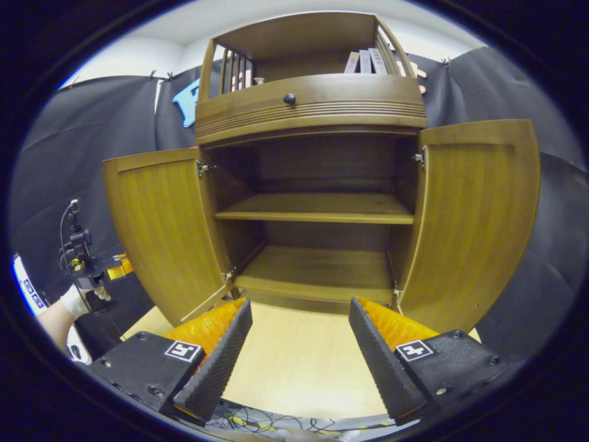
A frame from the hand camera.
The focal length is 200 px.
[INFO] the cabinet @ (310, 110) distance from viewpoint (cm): 11.3
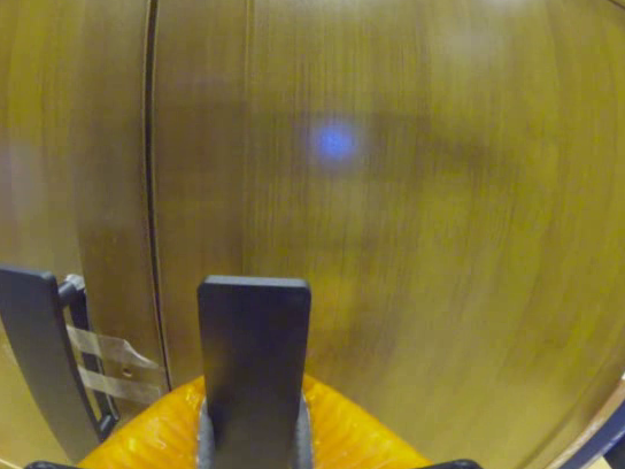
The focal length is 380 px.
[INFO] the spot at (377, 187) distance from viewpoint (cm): 13.4
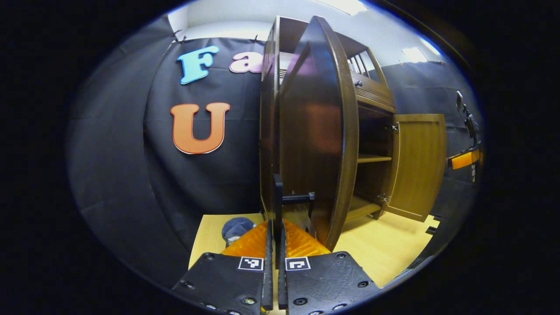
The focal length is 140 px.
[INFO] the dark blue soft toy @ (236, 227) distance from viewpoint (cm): 26.8
